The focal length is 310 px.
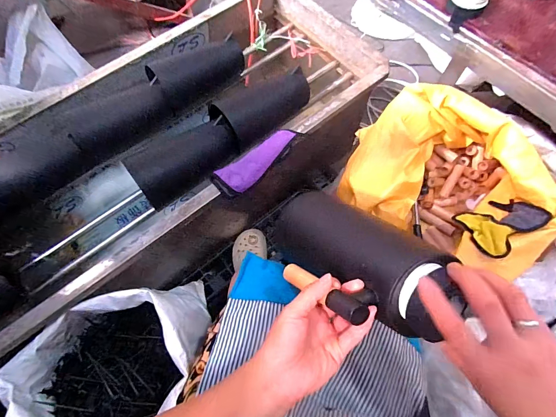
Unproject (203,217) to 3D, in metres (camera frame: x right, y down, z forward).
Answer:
(-0.215, 0.027, 0.899)

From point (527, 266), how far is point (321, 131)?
0.65 m

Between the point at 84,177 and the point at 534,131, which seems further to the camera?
the point at 84,177

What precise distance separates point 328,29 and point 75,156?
0.79 meters

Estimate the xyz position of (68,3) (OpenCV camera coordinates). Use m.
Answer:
(-1.097, -1.072, 1.621)

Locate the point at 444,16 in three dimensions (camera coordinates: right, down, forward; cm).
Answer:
(33.5, -38.7, 62.4)

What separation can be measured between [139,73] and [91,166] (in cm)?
31.2

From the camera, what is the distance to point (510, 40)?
1.918ft

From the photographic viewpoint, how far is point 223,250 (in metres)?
1.03

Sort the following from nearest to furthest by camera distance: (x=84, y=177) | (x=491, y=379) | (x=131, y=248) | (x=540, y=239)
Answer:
(x=491, y=379) < (x=540, y=239) < (x=131, y=248) < (x=84, y=177)

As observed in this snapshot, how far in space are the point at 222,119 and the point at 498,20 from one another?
0.59 metres

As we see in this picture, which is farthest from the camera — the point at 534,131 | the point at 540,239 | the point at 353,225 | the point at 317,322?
the point at 534,131

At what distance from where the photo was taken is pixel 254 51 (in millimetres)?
946

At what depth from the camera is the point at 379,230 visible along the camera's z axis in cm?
42.3

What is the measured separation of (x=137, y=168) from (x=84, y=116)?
1.028 ft

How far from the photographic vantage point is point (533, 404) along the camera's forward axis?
231 mm

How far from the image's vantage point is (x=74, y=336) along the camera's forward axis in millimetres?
699

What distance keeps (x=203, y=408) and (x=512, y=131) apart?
669 millimetres

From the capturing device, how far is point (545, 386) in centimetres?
22.9

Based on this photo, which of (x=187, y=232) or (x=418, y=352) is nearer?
(x=418, y=352)

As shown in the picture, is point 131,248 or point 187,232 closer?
point 131,248

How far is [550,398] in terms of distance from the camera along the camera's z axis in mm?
228

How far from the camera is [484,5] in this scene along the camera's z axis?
1.956 feet
